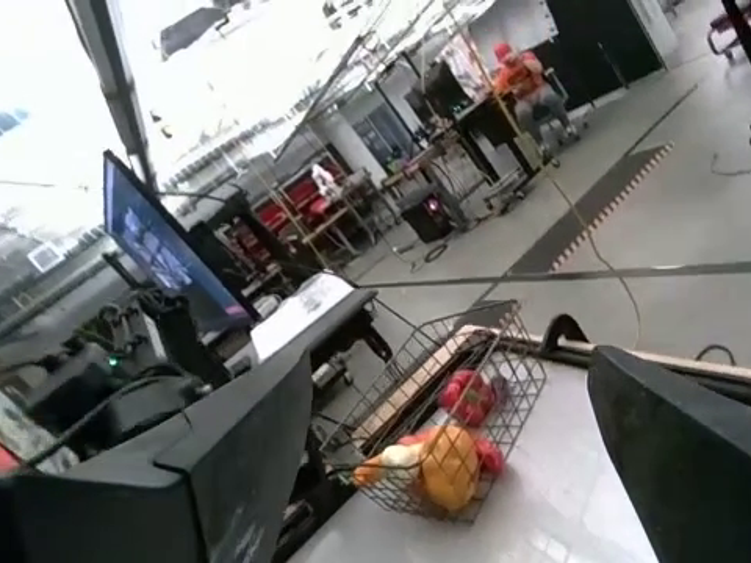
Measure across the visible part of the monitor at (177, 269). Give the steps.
Real size ≈ 43.5 cm
Edge pixels: (103, 184), (228, 326)
Size in pixels = √((228 − 103)² + (326 − 184)²) = 189 px
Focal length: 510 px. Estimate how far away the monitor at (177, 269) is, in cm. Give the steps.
Depth = focal length × real size ÷ size in pixels = 510 × 43.5 ÷ 189 = 117.4 cm
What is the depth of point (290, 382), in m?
0.092
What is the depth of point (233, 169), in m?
5.092
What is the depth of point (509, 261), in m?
4.064
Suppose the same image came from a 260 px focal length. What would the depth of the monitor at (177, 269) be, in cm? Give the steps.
Depth = focal length × real size ÷ size in pixels = 260 × 43.5 ÷ 189 = 59.8 cm
